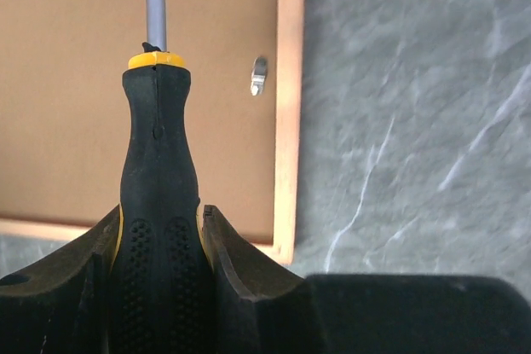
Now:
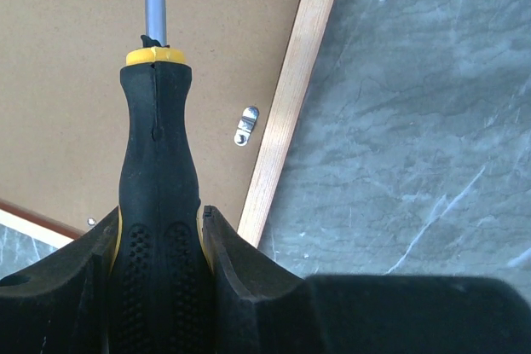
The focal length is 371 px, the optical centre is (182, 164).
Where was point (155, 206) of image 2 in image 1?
moved
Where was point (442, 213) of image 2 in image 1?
[376, 161]
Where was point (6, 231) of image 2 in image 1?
hidden
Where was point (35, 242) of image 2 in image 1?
hidden
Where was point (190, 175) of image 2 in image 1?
on the gripper
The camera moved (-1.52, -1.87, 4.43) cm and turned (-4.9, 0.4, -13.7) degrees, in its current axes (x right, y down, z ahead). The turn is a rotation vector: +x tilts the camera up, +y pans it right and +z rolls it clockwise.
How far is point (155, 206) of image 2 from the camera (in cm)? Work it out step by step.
In image 1: it moved, so can't triangulate
Depth by eye ≈ 9.7 cm
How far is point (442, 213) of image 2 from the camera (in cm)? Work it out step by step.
In image 1: (376, 161)
Lens distortion: small
With the camera's turn undone = (376, 161) rotated by (4.9, -0.4, 13.7) degrees = (372, 175)
Parallax in x = 372 − 442 = -70 px
Pixels from centre = 372 − 182 = 190 px
Depth = (focal length × move right − pixels from centre × move ahead) ÷ parallax = (371 × (-1.52) − 190 × 4.43) ÷ (-70) = (-563.92 − 841.7) ÷ (-70) = -1405.62 ÷ (-70) = 20.1 cm
